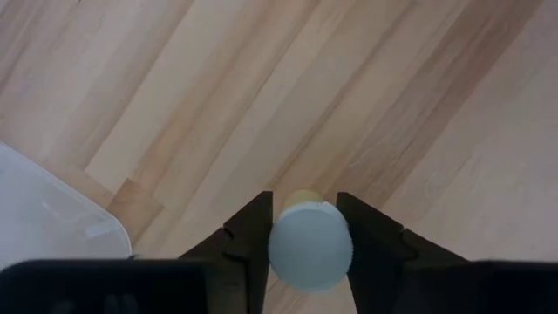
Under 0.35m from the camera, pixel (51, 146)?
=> Yes
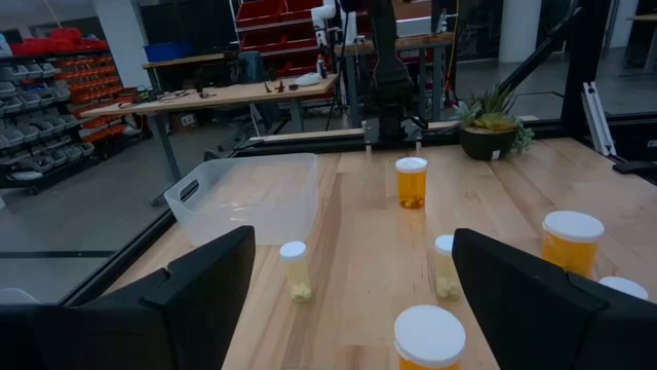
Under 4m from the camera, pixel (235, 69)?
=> Yes
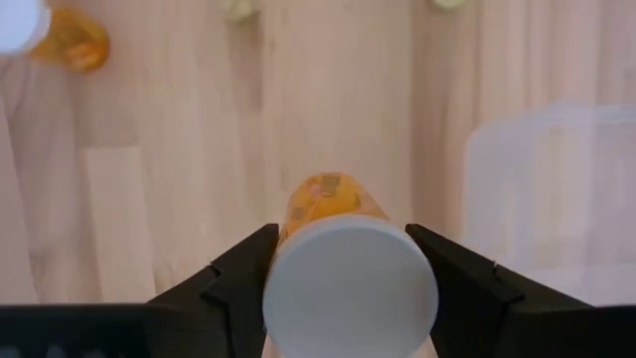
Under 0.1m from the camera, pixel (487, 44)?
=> No
